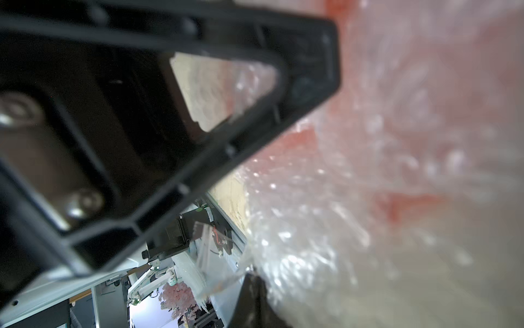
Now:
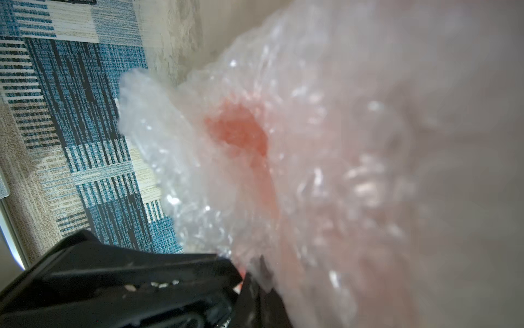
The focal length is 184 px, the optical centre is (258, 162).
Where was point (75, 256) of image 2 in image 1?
moved
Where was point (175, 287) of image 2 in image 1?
moved
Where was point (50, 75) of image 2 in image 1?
out of view
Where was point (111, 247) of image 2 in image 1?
moved
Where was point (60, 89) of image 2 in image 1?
out of view
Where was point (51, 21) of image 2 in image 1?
out of view
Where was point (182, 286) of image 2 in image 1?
moved
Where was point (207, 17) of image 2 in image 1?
out of view
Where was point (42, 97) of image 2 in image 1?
out of view
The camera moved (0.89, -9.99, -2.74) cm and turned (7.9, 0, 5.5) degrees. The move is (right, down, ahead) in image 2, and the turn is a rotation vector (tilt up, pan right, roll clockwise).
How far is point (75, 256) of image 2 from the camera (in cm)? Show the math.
Match in image 1: it moved, so can't triangulate
Depth ≈ 8.8 cm
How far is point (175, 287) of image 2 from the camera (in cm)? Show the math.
Match in image 1: it moved, so can't triangulate
Depth ≈ 7.5 cm
